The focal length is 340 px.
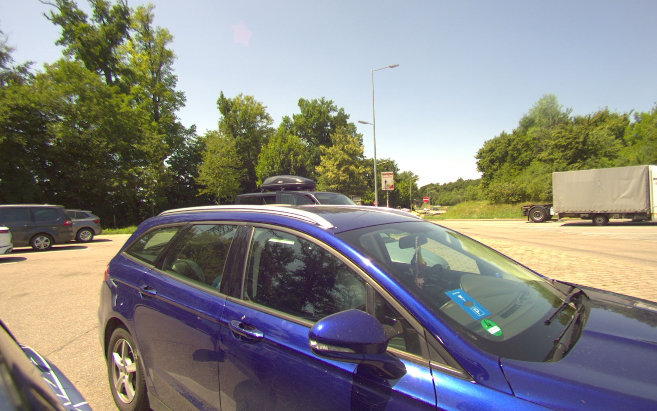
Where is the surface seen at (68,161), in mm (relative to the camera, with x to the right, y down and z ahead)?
(-19487, -3183, 26058)

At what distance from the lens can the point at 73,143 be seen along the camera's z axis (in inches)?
942

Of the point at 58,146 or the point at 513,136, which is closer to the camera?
the point at 58,146

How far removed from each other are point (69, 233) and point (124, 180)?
1641 centimetres

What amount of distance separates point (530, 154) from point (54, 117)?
1994 inches

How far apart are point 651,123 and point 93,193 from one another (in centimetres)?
5208

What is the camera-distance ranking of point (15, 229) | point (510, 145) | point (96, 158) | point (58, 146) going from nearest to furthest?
1. point (15, 229)
2. point (58, 146)
3. point (96, 158)
4. point (510, 145)

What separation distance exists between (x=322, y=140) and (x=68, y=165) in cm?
5166

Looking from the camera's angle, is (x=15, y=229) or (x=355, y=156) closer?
(x=15, y=229)

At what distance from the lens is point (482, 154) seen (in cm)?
4907

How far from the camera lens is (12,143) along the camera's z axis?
68.7ft

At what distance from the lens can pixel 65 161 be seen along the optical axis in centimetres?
2613

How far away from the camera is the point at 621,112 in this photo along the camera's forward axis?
1694 inches

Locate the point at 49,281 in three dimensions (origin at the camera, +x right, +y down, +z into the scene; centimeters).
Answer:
(-581, 159, 724)

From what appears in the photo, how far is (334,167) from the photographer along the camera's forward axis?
78.8ft

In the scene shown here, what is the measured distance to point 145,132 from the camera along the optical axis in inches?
1177

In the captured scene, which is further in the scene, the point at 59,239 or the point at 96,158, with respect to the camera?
the point at 96,158

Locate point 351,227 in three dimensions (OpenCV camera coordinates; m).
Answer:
(0.21, 0.17, 2.52)

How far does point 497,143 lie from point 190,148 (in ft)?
132

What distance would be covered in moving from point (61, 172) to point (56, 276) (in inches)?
881

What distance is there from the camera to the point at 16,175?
2143 centimetres

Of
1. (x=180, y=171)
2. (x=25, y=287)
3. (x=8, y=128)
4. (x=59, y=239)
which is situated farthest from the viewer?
(x=180, y=171)

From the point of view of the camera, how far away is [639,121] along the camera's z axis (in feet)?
121
